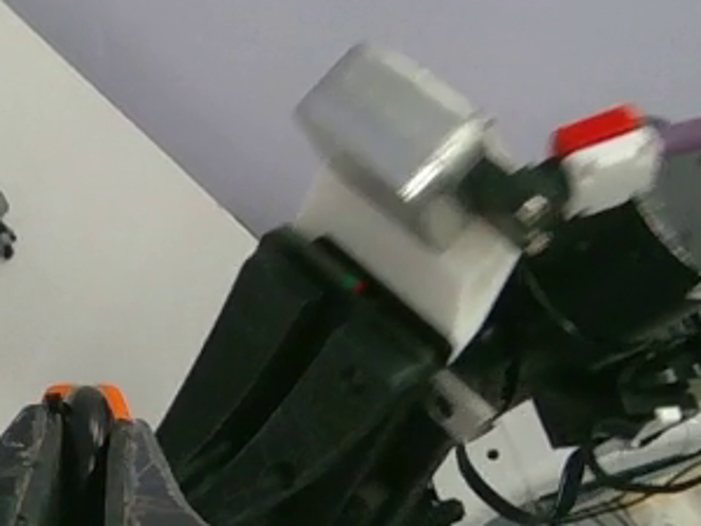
Q: Estimate how far the spot at pixel 498,277 lies from the spot at pixel 253,417 in the physical scene.
A: 7.4 cm
Q: What's the distance to the spot at pixel 498,277 from the camera position?
A: 26.6 cm
Q: Please tell me the depth of the spot at pixel 253,417 as seen from the camera.
A: 27.6 cm
Q: How far off is the spot at pixel 433,146 from the spot at pixel 241,15?
A: 60.5 cm
Q: Find the distance between the spot at pixel 241,15 and the camera.
A: 80.7 cm
